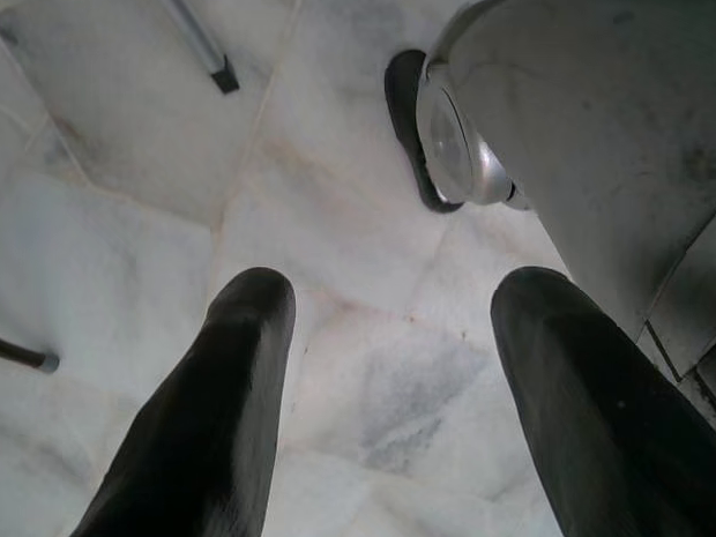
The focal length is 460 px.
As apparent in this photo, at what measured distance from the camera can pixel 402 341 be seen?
620 mm

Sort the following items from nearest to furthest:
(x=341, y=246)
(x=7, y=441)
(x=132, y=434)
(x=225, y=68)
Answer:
(x=132, y=434), (x=225, y=68), (x=341, y=246), (x=7, y=441)

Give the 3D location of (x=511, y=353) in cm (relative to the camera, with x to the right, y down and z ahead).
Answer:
(3.1, 1.7, 9.3)

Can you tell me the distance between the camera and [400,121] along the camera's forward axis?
533 millimetres

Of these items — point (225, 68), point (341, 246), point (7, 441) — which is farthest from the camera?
point (7, 441)

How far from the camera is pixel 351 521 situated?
706 millimetres

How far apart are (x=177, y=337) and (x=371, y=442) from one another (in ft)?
1.01

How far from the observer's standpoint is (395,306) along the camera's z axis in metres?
0.61

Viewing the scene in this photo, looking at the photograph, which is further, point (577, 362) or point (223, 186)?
point (223, 186)

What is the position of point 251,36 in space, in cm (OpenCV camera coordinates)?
(-11.7, -25.5, 51.0)

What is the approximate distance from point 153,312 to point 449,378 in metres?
0.41

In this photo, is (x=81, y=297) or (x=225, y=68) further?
(x=81, y=297)

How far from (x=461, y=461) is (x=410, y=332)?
0.731ft

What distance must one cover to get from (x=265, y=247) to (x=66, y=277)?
265 mm

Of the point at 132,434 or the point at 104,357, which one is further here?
the point at 104,357

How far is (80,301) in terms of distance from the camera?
23.97 inches

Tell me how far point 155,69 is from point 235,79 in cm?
9.0

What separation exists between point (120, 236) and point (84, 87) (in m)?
0.17

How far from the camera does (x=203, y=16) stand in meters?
0.50

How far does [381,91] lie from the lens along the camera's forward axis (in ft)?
1.74

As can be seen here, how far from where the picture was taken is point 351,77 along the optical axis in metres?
0.53

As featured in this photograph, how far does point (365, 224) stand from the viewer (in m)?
0.58

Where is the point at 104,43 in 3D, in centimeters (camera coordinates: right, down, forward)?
(-27.9, -24.8, 51.1)
